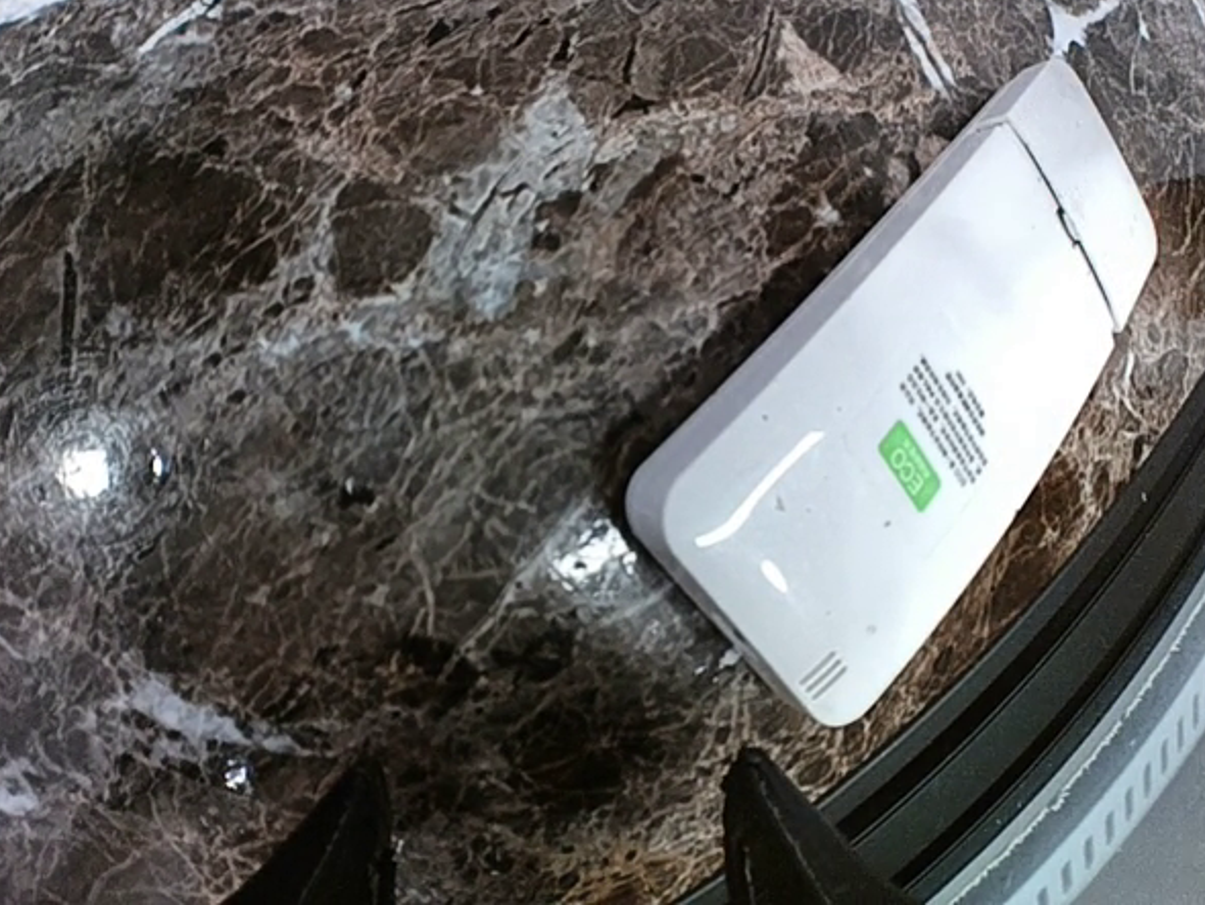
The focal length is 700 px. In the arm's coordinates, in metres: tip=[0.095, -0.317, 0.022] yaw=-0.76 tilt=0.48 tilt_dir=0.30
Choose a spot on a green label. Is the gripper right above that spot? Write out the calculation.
Green label: pixel (899, 450)
Going straight down, the gripper lands at: (541, 751)
Offset right in the image ≈ 0.052 m
Offset up in the image ≈ 0.048 m
Image right, in the arm's axes = (cos(yaw), sin(yaw)) = (cos(-0.76), sin(-0.76)) = (0.725, -0.689)
Image up, in the arm's axes = (-sin(yaw), cos(yaw)) = (0.689, 0.725)
Move = offset right · image right + offset up · image up = 0.052 · (0.725, -0.689) + 0.048 · (0.689, 0.725) = (0.071, -0.001) m
Target = tip + move = (0.095, -0.317) + (0.071, -0.001) = (0.166, -0.318) m
Distance to move = √(0.071² + (-0.001)²) = 0.071 m
Lined up (within 0.02 m)? 0.071 ≥ 0.02, so no
